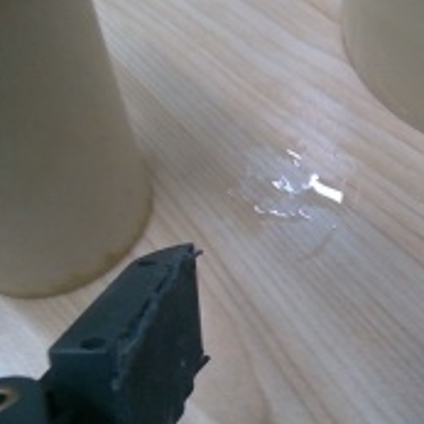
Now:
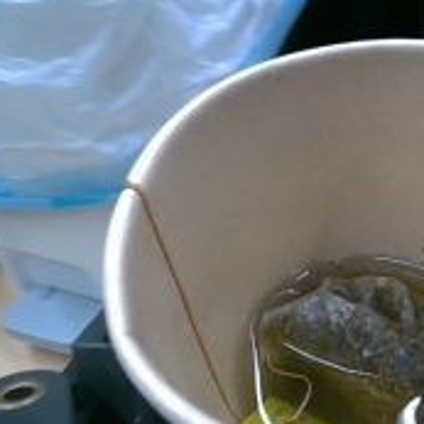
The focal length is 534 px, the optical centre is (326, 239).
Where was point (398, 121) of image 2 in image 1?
out of view
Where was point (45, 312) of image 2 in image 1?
out of view
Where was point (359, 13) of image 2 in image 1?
out of view
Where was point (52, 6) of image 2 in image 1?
out of view
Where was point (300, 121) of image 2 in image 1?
out of view
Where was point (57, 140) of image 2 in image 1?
out of view
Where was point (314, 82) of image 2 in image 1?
out of view
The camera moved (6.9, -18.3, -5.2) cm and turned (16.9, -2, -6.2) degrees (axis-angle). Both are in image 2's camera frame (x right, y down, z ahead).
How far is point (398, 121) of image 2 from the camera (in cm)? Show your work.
Match in image 1: out of view, so can't triangulate
Depth by eye ~ 10.7 cm
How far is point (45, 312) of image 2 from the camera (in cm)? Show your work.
Match in image 1: out of view, so can't triangulate
Depth by eye ~ 34.6 cm
